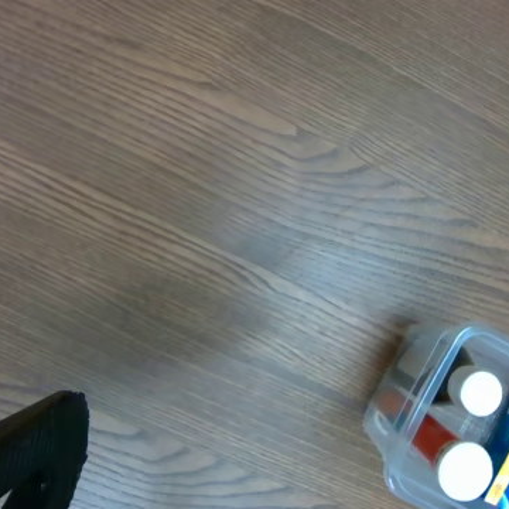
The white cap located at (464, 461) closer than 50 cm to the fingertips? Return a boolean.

true

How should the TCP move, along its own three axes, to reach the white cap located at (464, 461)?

right by 9.5 cm; down by 15.8 cm; forward by 12.0 cm

